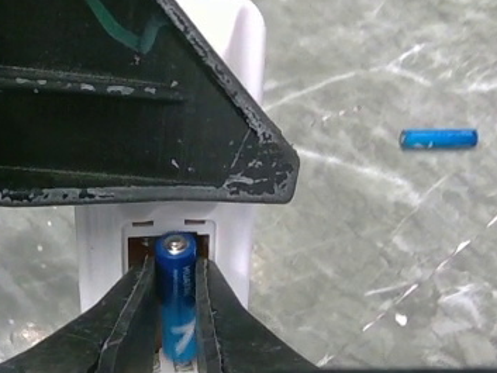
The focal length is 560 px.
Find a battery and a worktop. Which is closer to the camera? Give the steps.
Battery: at (175, 308), depth ≈ 14.1 cm
Worktop: at (410, 290), depth ≈ 30.9 cm
Comparison: 14.1 < 30.9
Answer: battery
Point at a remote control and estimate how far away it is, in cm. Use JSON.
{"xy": [235, 238], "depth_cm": 14.7}
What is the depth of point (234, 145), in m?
0.13
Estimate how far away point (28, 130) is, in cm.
11.6
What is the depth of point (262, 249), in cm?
31.9
